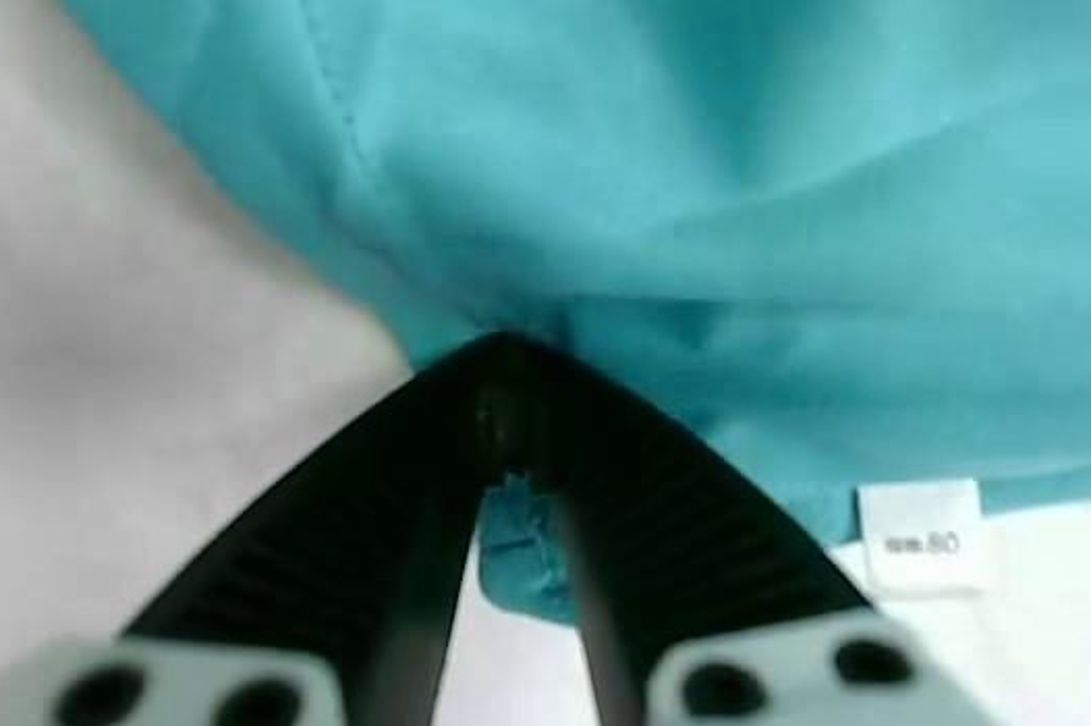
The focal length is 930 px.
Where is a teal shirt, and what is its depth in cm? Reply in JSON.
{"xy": [741, 46], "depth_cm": 12.0}
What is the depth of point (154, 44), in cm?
11.3
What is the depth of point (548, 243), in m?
0.120
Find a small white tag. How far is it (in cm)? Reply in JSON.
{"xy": [919, 536], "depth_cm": 13.7}
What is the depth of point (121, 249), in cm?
12.4
